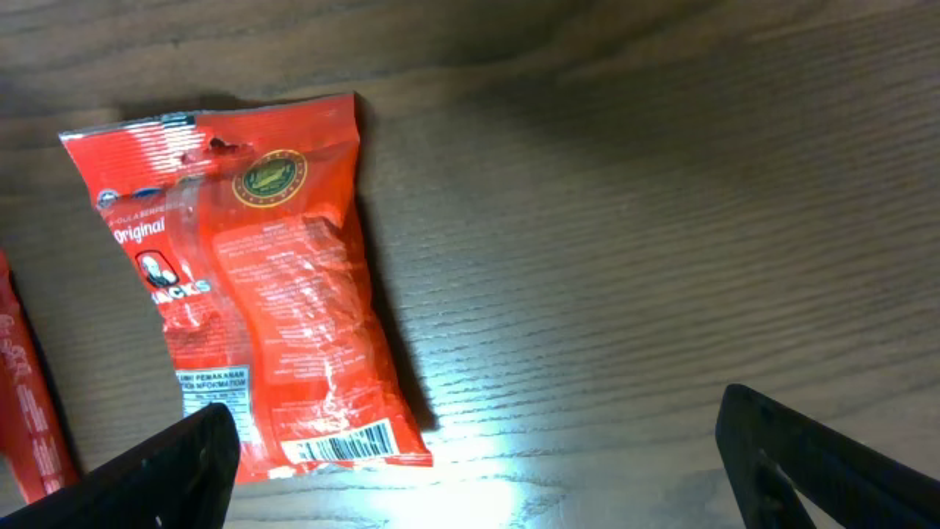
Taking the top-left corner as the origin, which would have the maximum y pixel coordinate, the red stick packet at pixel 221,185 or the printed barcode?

The printed barcode.

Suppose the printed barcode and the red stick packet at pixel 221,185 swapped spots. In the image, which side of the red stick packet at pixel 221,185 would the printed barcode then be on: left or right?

Left.

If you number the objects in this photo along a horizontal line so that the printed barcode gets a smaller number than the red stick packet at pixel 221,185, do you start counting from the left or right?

Right.

